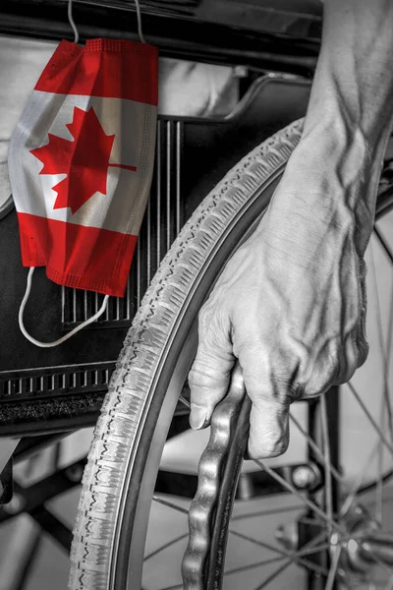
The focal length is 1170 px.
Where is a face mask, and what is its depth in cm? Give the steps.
Position in the image: (84, 166)
Edge pixels: (58, 343), (105, 39)
Apparent size = sqrt((105 - 58)**2 + (343 - 39)**2) = 308 px
Real size ~ 20.5 cm
Distance from the camera = focal length * real size / apparent size = 1170 * 20.5 / 308 = 77.9 cm
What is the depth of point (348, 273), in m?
0.695
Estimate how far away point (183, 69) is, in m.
0.829
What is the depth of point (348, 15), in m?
0.719
